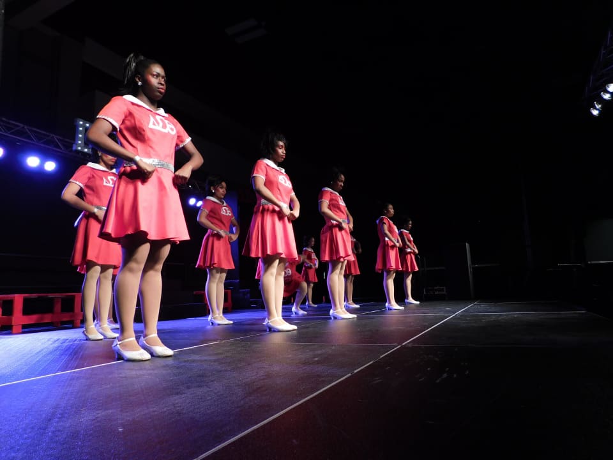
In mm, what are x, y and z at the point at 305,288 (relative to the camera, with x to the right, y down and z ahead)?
(-15, 917, 5699)

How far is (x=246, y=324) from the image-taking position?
3377mm

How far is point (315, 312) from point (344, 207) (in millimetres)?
1754

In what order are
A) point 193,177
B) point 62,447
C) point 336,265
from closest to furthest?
point 62,447
point 336,265
point 193,177

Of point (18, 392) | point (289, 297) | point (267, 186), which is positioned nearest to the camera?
point (18, 392)

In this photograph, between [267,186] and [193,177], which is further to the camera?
[193,177]

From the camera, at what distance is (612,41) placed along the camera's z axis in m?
4.88

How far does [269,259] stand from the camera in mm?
2574

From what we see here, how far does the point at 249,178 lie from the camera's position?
372 inches

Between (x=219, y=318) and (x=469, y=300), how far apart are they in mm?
4277

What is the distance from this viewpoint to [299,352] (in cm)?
153

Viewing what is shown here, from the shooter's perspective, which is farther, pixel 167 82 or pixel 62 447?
pixel 167 82

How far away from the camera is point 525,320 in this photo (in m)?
2.33

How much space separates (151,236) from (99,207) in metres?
1.42

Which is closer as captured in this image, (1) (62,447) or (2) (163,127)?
(1) (62,447)

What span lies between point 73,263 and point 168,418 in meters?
2.37

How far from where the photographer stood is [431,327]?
2188 millimetres

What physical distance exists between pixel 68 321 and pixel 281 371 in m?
5.85

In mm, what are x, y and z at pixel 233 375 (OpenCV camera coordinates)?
(-229, 456, 1140)

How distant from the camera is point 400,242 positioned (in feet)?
18.0

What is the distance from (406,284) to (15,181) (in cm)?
692

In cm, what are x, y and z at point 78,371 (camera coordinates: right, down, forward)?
(-83, 51, 132)

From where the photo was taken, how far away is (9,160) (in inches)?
236
